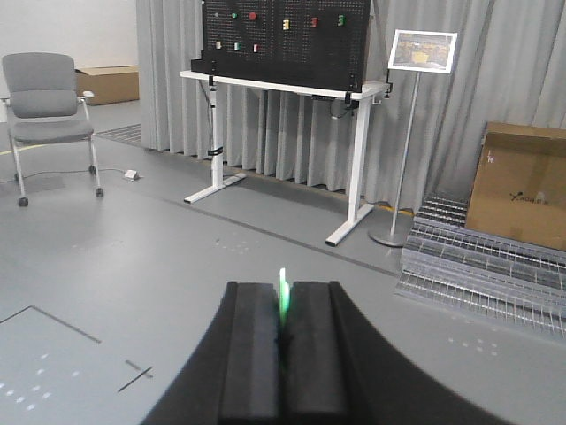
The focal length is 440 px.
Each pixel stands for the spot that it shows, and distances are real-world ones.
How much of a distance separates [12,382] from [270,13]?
1.89 m

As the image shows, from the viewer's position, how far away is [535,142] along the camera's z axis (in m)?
1.87

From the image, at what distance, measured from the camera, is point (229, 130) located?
11.137ft

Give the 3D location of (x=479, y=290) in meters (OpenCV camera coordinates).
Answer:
(0.888, 0.420, 1.989)

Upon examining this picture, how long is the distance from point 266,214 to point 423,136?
41.83 inches

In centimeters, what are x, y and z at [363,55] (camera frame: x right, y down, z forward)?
(38.2, -67.1, 206.8)

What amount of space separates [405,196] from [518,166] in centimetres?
89.5

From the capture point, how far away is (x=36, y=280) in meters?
1.94

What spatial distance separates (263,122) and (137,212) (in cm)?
110.6

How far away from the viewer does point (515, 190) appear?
203.0 centimetres

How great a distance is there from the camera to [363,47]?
2.06 meters

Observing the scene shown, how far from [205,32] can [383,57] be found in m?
1.01

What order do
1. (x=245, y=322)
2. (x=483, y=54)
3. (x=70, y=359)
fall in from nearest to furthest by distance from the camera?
(x=245, y=322) → (x=70, y=359) → (x=483, y=54)

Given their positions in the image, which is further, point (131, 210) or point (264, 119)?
point (264, 119)

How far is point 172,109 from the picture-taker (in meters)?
3.63

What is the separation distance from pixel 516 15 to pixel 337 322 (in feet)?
8.94

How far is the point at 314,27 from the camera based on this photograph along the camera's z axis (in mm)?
2128

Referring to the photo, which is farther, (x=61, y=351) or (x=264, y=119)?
(x=264, y=119)

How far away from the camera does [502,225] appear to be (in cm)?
209.8

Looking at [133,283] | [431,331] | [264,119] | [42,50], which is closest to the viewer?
[431,331]

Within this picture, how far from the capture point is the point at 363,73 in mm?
2137

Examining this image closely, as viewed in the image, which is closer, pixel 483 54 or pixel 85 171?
pixel 483 54

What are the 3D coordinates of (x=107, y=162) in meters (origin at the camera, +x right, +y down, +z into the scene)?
(-1.404, -0.283, 3.521)
